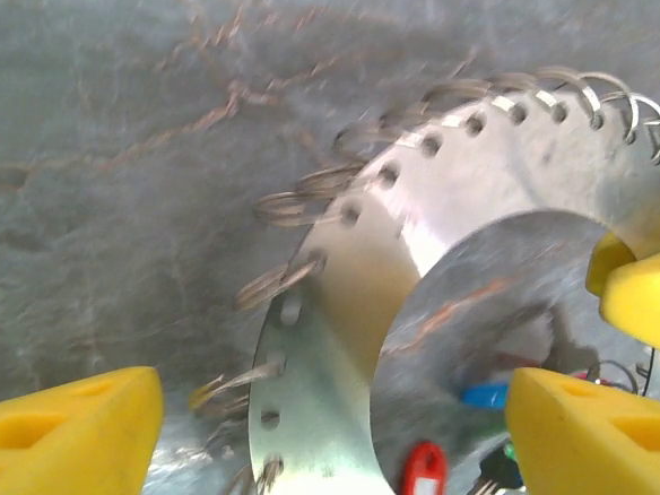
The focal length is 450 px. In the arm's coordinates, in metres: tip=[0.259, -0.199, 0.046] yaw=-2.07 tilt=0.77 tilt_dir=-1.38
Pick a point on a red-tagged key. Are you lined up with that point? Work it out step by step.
Red-tagged key: pixel (425, 475)
Going straight down, the gripper lands at: (333, 389)
Offset right in the image ≈ 0.065 m
Offset up in the image ≈ -0.056 m
Image right, in the arm's axes = (cos(yaw), sin(yaw)) = (cos(-2.07), sin(-2.07)) = (-0.479, -0.878)
Image up, in the arm's axes = (-sin(yaw), cos(yaw)) = (0.878, -0.479)
Move = offset right · image right + offset up · image up = 0.065 · (-0.479, -0.878) + (-0.056) · (0.878, -0.479) = (-0.080, -0.030) m
Target = tip + move = (0.259, -0.199) + (-0.080, -0.030) = (0.179, -0.229) m
Length of the move = √((-0.080)² + (-0.030)²) = 0.085 m
Lined up (within 0.02 m)? 0.085 ≥ 0.02, so no
